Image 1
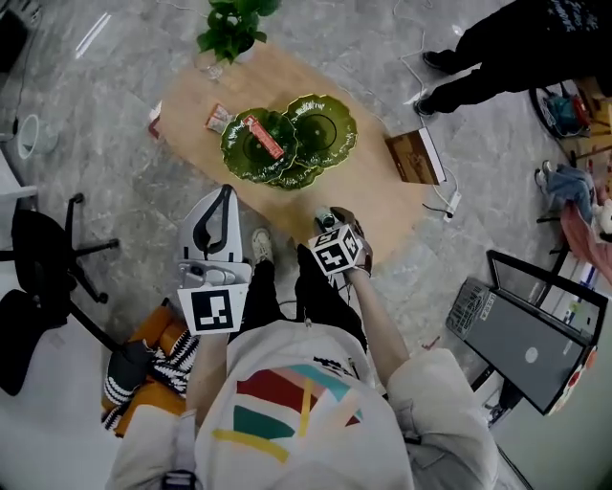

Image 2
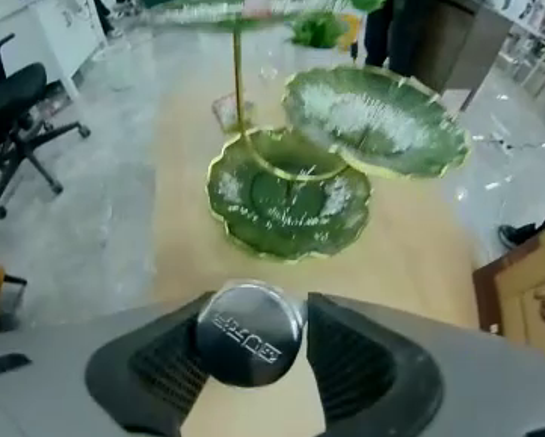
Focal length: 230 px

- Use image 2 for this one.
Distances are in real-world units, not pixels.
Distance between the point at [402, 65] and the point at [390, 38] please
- Estimated: 20.5 cm.
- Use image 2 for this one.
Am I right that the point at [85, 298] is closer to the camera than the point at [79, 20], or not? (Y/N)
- Y
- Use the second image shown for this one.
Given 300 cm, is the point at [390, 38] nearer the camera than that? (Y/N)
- Y
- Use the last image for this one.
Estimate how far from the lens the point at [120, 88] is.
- About 126.5 cm from the camera.
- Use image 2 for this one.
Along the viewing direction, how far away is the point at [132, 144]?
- The depth is 103.7 cm.
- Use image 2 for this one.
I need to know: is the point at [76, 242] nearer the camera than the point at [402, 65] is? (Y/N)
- Y
